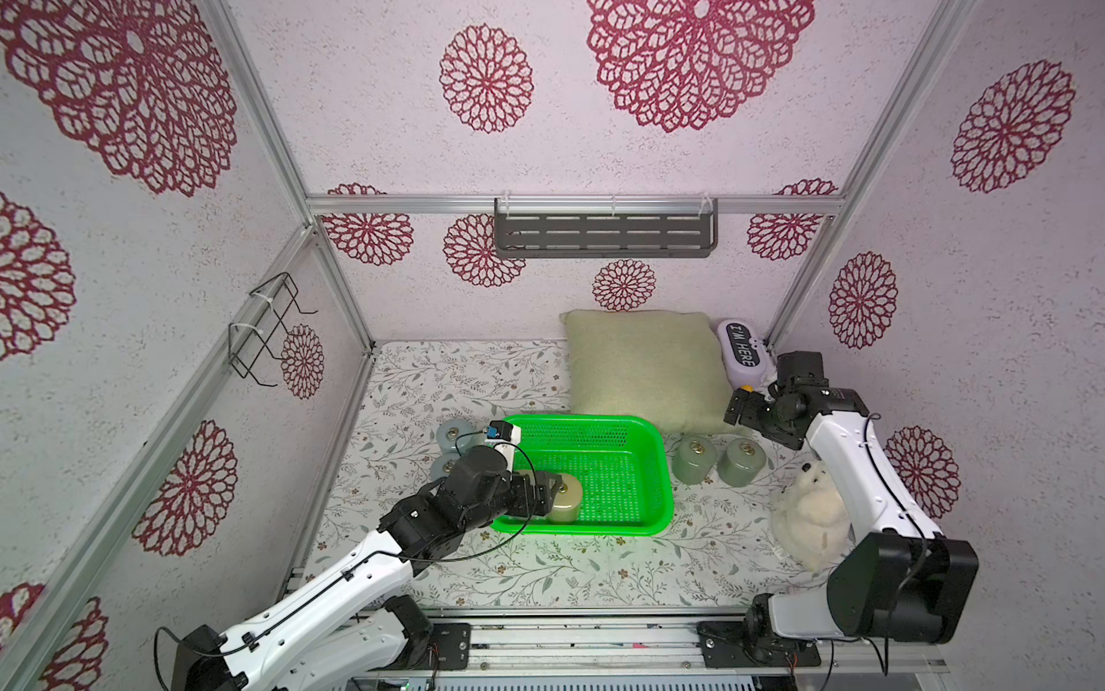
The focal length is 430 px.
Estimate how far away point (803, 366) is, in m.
0.650
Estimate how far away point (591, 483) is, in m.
0.963
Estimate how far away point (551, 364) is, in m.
1.192
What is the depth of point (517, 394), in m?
1.126
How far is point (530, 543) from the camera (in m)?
0.876
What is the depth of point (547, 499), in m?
0.656
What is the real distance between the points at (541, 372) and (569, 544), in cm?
47.0
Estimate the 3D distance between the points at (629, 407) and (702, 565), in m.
0.348
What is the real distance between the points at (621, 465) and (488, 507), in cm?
45.6
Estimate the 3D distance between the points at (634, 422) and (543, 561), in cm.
34.7
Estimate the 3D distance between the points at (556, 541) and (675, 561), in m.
0.240
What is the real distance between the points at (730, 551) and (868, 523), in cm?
45.2
